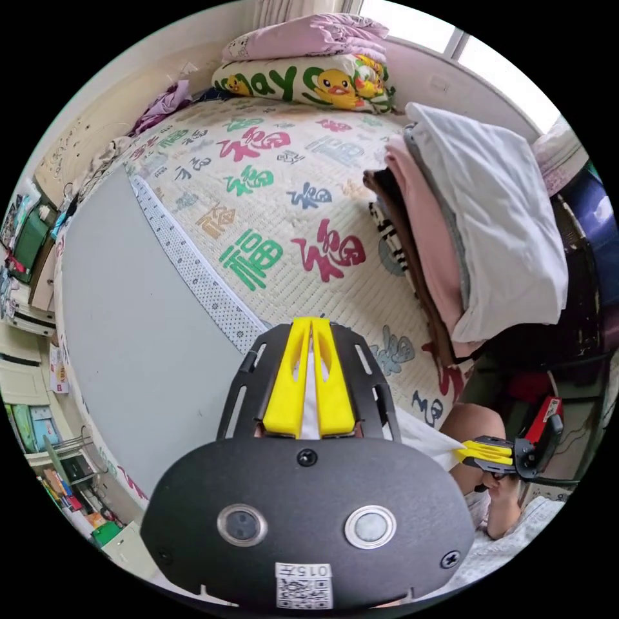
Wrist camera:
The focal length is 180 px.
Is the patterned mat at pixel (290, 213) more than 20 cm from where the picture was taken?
yes
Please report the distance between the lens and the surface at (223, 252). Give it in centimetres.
About 29 cm.
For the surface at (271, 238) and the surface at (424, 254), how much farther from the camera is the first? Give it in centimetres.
Approximately 6 cm.
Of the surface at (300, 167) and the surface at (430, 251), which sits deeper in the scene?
The surface at (300, 167), I'd say.
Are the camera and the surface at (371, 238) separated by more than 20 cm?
yes
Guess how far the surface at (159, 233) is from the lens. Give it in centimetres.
Approximately 29 cm.
